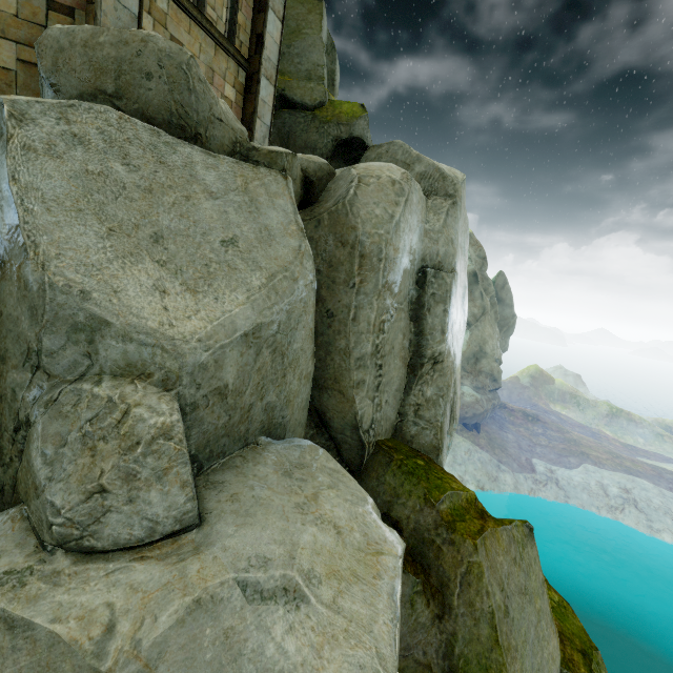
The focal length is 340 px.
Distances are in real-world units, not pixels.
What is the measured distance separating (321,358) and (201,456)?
3801 mm

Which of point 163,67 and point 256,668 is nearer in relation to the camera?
point 256,668

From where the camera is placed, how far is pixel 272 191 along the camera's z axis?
539 cm

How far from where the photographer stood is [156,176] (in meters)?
4.43

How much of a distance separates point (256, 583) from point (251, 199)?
4868mm

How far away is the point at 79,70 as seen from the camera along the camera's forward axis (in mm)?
4855

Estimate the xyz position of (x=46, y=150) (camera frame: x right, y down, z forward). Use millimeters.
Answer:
(-3086, -1977, 3584)

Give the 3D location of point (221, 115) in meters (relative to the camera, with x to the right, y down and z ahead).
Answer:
(-1.96, -3.77, 5.73)

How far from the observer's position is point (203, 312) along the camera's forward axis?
404 centimetres

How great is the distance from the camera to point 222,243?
4.74 m

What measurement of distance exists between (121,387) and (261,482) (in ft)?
6.36

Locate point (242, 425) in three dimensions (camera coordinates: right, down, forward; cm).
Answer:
(-131, 123, 468)

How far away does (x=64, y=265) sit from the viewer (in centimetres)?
330

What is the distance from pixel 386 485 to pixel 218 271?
223 inches

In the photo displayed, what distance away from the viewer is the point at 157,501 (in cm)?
305

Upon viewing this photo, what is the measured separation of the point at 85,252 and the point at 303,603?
13.1ft

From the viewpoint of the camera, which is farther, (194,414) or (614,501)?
(614,501)

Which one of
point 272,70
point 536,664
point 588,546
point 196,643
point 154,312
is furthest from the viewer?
point 588,546

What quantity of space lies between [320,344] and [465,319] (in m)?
7.51

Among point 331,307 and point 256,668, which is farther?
point 331,307

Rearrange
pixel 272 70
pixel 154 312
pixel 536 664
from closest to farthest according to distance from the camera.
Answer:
pixel 154 312, pixel 536 664, pixel 272 70

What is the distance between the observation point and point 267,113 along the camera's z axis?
9.78 metres

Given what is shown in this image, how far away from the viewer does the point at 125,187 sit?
4141 millimetres
